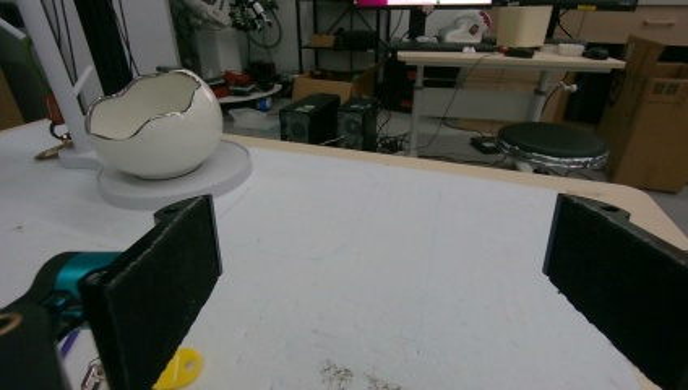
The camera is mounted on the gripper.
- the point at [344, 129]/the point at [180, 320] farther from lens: The point at [344, 129]
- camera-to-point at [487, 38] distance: 1.55 meters
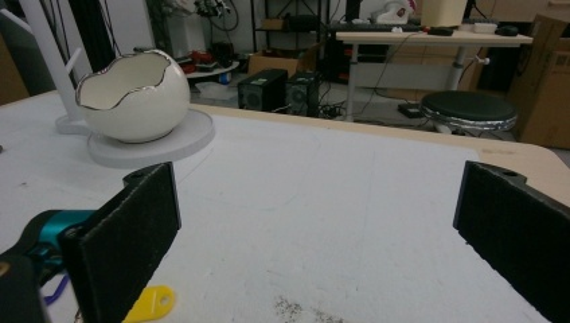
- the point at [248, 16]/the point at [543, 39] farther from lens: The point at [248, 16]
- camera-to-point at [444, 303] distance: 0.20 meters
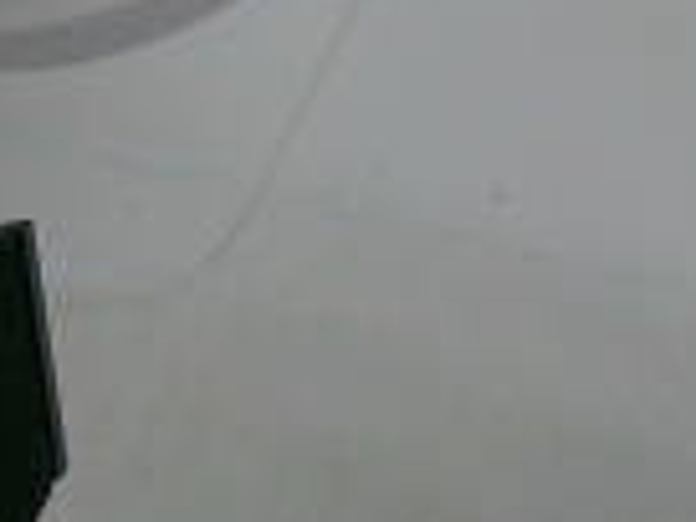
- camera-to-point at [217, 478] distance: 0.23 meters
